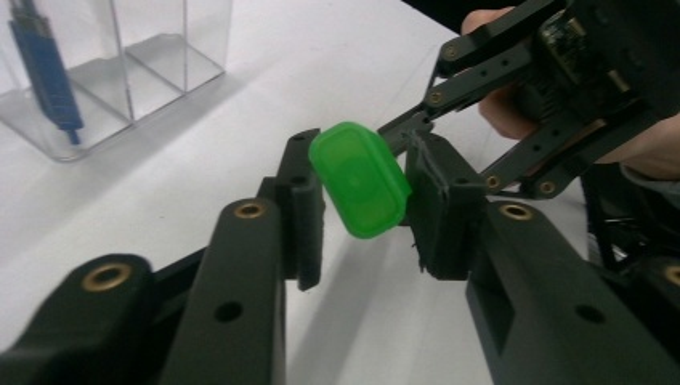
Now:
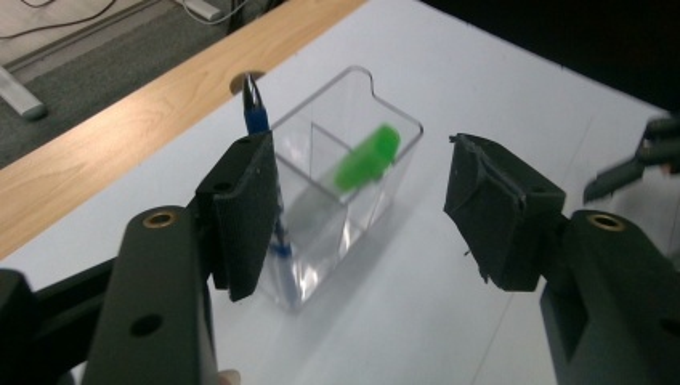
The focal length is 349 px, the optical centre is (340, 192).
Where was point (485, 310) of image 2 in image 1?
hidden
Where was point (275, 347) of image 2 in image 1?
[29, 194]
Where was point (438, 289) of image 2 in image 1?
[265, 153]
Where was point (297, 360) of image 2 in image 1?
[63, 208]
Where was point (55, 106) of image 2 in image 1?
out of view
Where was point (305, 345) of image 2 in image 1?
[79, 194]
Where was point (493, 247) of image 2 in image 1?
on the gripper
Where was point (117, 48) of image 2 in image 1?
out of view
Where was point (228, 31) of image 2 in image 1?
out of view
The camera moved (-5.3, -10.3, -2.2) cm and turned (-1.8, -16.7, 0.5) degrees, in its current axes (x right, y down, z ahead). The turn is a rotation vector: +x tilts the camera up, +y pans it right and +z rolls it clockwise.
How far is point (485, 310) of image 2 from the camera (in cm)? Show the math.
In image 1: hidden, so can't triangulate
Estimated depth ≈ 24.7 cm
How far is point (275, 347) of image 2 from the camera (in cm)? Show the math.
In image 1: (29, 194)
Lens distortion: small
With the camera's turn undone = (29, 194) rotated by (1.8, 16.7, -0.5) degrees = (177, 185)
Shift in y = 185 - 347 = -162 px
Pixels from centre = 185 - 192 = -7 px
Depth = (focal length * move down - pixels from centre * move ahead) / shift = (349 * (-10.3) - (-7) * (-2.2)) / (-162) = (-3594.7 - 15.4) / (-162) = -3610.1 / (-162) = 22.3 cm
